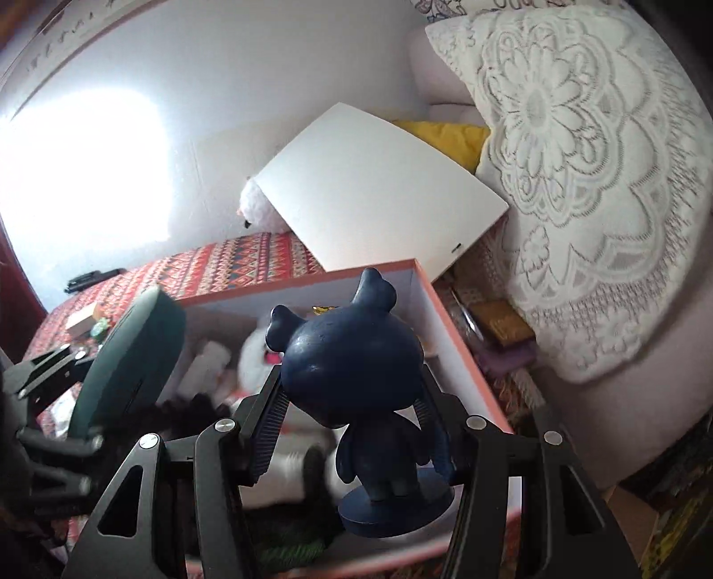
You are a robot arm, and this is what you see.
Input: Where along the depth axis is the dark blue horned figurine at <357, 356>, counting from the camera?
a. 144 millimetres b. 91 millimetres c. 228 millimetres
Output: b.
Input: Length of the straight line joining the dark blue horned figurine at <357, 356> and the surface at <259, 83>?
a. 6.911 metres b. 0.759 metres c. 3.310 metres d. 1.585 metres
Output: b.
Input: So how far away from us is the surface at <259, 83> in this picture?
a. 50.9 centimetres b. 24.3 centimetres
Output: a.
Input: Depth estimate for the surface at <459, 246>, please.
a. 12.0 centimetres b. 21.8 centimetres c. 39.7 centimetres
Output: c.
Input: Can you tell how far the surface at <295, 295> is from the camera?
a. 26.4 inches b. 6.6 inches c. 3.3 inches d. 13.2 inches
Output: d.
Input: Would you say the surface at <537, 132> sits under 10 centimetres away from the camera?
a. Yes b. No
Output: b.
